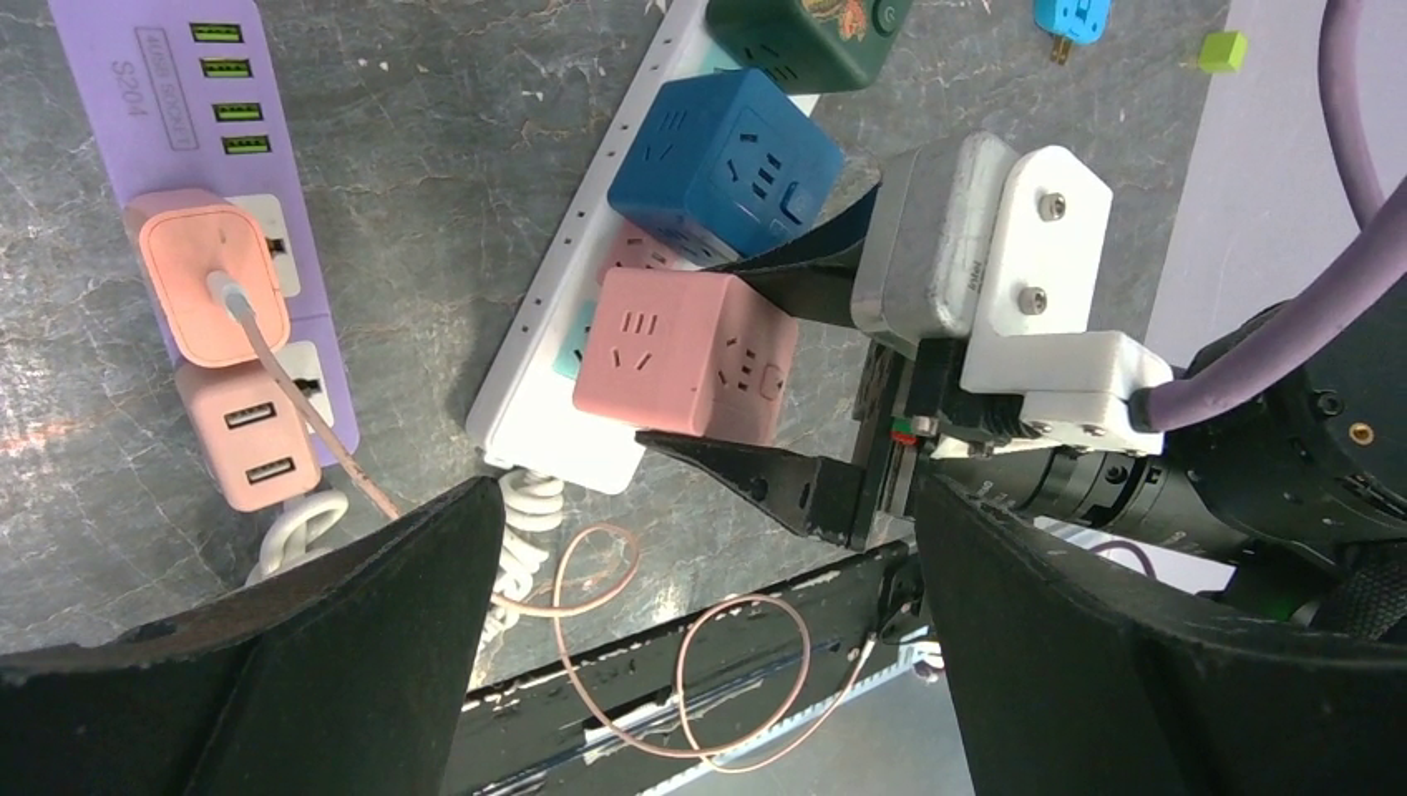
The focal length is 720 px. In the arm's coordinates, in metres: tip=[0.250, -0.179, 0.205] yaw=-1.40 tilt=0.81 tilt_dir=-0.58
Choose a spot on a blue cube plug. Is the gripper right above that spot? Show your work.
Blue cube plug: at (730, 169)
Spot straight below the gripper: (433, 326)
Error right in the picture: about 0.088 m
Error up in the picture: about 0.062 m
Picture right, in the arm's axes = (cos(yaw), sin(yaw)) = (cos(-1.40), sin(-1.40)) = (0.170, -0.985)
Picture up, in the arm's axes = (-sin(yaw), cos(yaw)) = (0.985, 0.170)
Move = error right * picture right + error up * picture up = 0.088 * (0.170, -0.985) + 0.062 * (0.985, 0.170) = (0.076, -0.076) m
Target = tip + move = (0.250, -0.179) + (0.076, -0.076) = (0.326, -0.255) m
Length of the move = sqrt(0.076^2 + (-0.076)^2) = 0.107 m
Lined up (within 0.02 m)? 0.107 >= 0.02, so no
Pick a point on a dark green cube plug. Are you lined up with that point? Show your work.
Dark green cube plug: at (818, 42)
Spot straight below the gripper: (433, 326)
Error right in the picture: about 0.130 m
Error up in the picture: about 0.107 m
Picture right, in the arm's axes = (cos(yaw), sin(yaw)) = (cos(-1.40), sin(-1.40)) = (0.170, -0.985)
Picture up, in the arm's axes = (-sin(yaw), cos(yaw)) = (0.985, 0.170)
Move = error right * picture right + error up * picture up = 0.130 * (0.170, -0.985) + 0.107 * (0.985, 0.170) = (0.127, -0.110) m
Target = tip + move = (0.250, -0.179) + (0.127, -0.110) = (0.377, -0.289) m
Length of the move = sqrt(0.127^2 + (-0.110)^2) = 0.168 m
Lined up (within 0.02 m)? 0.168 >= 0.02, so no
